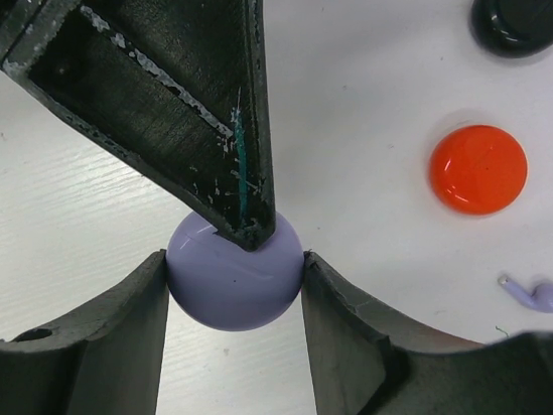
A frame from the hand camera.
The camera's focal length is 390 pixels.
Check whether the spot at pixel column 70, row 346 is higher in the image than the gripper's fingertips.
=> no
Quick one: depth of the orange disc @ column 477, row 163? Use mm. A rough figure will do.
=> 205 millimeters
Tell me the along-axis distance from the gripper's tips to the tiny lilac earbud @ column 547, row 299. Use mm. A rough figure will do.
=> 15 millimeters
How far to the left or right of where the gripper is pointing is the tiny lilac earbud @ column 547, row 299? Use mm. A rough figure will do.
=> 168 millimeters to the right
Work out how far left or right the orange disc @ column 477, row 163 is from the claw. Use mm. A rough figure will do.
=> 126 millimeters to the right
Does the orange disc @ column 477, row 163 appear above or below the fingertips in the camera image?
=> above
